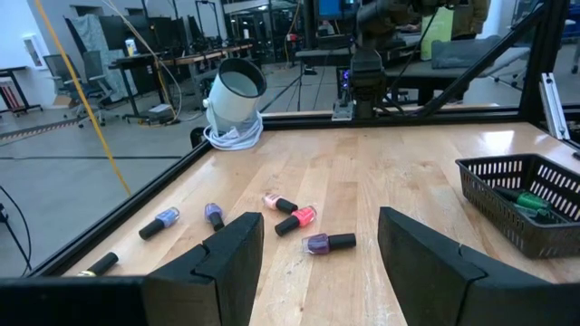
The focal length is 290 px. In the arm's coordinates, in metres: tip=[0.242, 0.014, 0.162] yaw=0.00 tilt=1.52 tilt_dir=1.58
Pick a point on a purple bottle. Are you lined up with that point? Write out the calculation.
Purple bottle: at (319, 244)
Going straight down, the gripper lands: below the picture
Gap right in the picture ≈ 0.004 m
Gap up in the picture ≈ 0.187 m
Picture right, in the arm's axes = (cos(yaw), sin(yaw)) = (cos(0.00), sin(0.00)) = (1.000, 0.000)
Picture up, in the arm's axes = (-sin(yaw), cos(yaw)) = (0.000, 1.000)
Move = gap right × picture right + gap up × picture up = 0.004 × (1.000, 0.000) + 0.187 × (0.000, 1.000) = (0.004, 0.187) m
New position = tip + move = (0.242, 0.014) + (0.004, 0.187) = (0.246, 0.201) m
Length of the move = √(0.004² + 0.187²) = 0.187 m
Lined up (within 0.02 m)? 0.187 ≥ 0.02, so no
